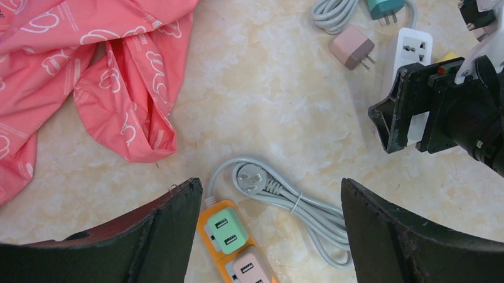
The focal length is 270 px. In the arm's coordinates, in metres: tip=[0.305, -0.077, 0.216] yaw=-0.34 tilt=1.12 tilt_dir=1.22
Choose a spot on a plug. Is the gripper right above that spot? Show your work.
Plug: at (250, 266)
Spot straight below the gripper: (267, 204)
Offset right in the picture: about -0.017 m
Offset up in the picture: about -0.062 m
Picture right, in the arm's axes = (cos(yaw), sin(yaw)) = (cos(-0.34), sin(-0.34)) = (0.943, -0.333)
Picture up, in the arm's axes = (-sin(yaw), cos(yaw)) = (0.333, 0.943)
Move = offset right * picture right + offset up * picture up = -0.017 * (0.943, -0.333) + (-0.062) * (0.333, 0.943) = (-0.037, -0.053) m
Target = tip + move = (0.305, -0.077) + (-0.037, -0.053) = (0.268, -0.130) m
Length of the move = sqrt((-0.037)^2 + (-0.053)^2) = 0.065 m
Lined up (within 0.02 m)? 0.065 >= 0.02, so no
